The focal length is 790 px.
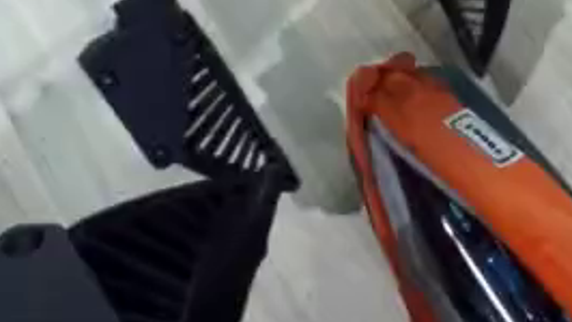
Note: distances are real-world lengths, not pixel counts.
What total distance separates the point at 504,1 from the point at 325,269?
17.8 cm

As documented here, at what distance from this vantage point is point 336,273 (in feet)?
1.399

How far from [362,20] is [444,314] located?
7.15 inches

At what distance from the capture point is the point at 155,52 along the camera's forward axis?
0.308 meters

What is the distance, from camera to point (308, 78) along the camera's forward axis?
451 millimetres

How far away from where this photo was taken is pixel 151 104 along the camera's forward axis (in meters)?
0.313

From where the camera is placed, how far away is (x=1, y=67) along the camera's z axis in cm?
53.3

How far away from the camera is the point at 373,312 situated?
0.415 m

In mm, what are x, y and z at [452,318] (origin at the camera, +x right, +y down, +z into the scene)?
(71, 68, 335)

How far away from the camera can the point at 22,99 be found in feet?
1.714

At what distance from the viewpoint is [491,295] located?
324 millimetres

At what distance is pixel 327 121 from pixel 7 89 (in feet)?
0.690

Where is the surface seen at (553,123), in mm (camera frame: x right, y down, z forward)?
(138, -19, 392)

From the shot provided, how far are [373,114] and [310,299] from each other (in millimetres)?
136

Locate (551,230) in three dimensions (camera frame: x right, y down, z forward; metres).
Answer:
(0.105, 0.029, 0.303)

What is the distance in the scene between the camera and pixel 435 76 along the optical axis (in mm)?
365

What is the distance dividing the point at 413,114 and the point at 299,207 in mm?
127

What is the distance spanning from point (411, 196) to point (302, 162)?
11.9 cm
